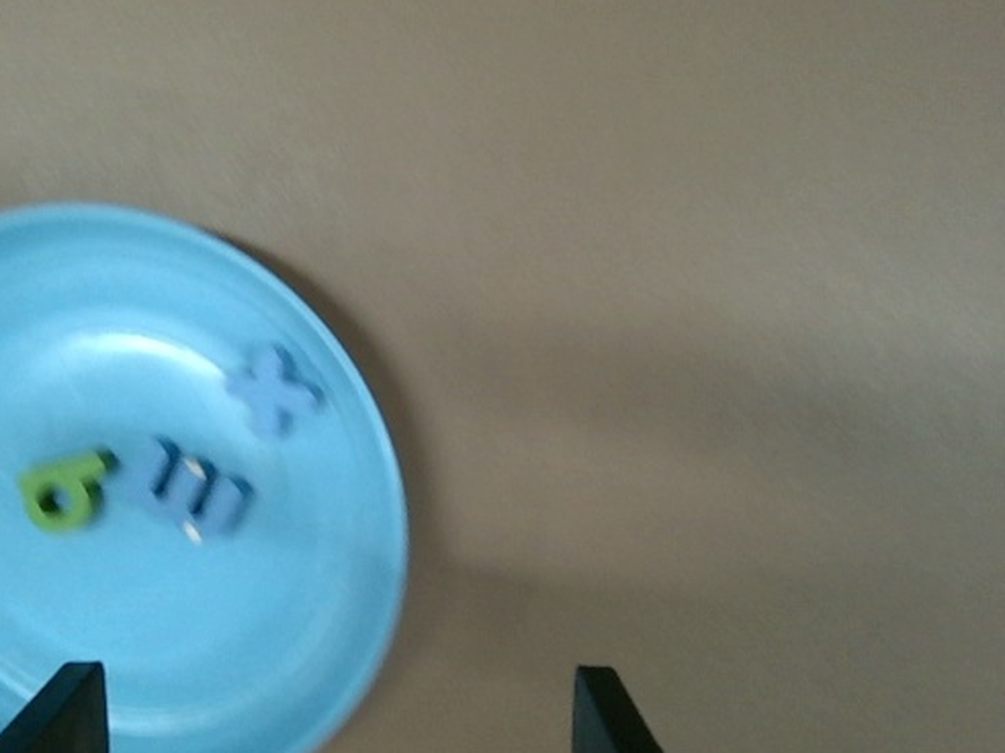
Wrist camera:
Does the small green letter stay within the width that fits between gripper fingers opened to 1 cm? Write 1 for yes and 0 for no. 0
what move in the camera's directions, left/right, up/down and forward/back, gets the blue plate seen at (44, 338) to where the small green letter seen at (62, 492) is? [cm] right by 0.3, down by 5.2, forward by 0.7
